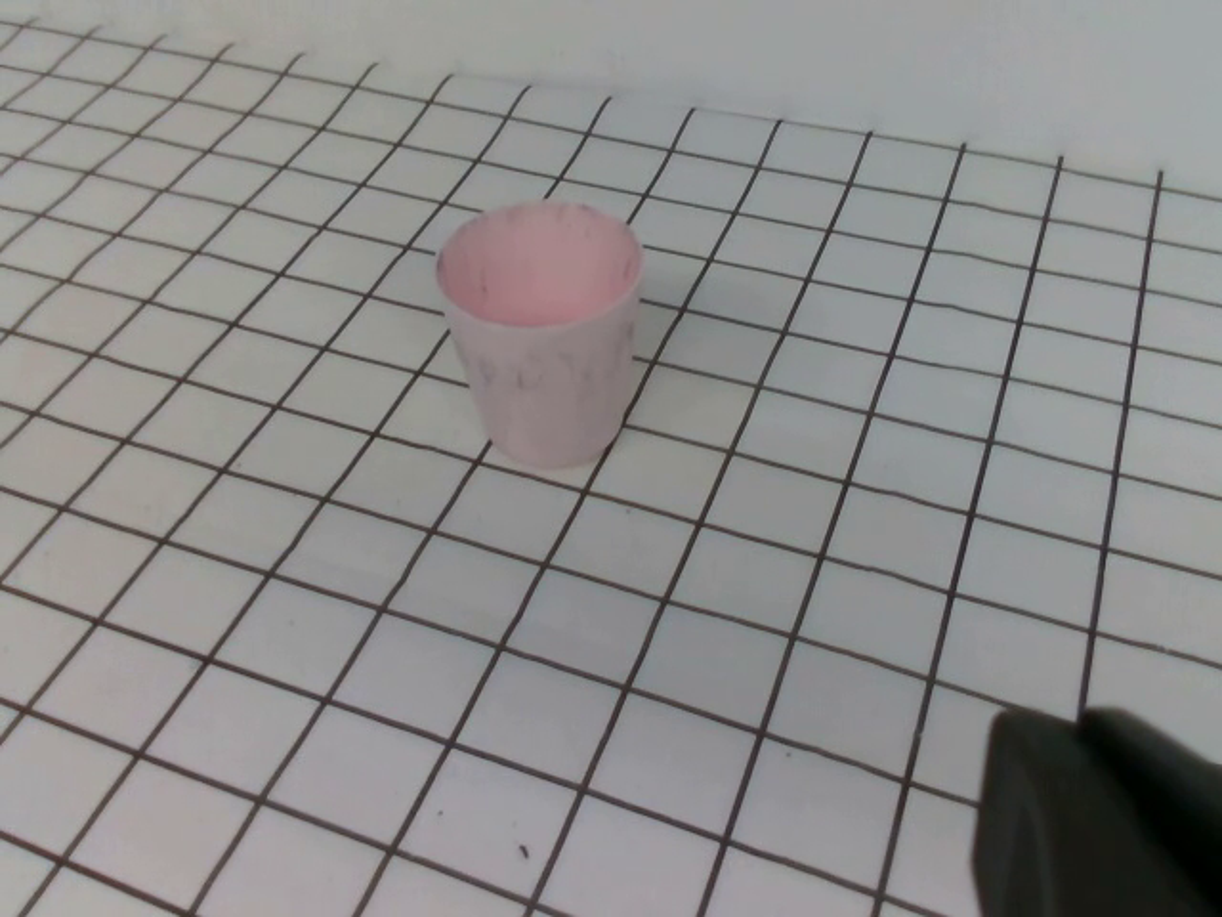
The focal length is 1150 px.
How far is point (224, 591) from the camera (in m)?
0.450
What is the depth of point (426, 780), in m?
0.394
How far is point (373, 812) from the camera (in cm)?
38.7
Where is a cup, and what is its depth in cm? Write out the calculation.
Pixel: (541, 277)
Opposite edges: (522, 461), (545, 201)
Span in pixels = √((545 - 522)² + (461 - 201)²) = 261 px
True span ≈ 10.7 cm
Distance from the camera = focal length × true span / span in pixels = 1150 × 10.7 / 261 = 47.1 cm
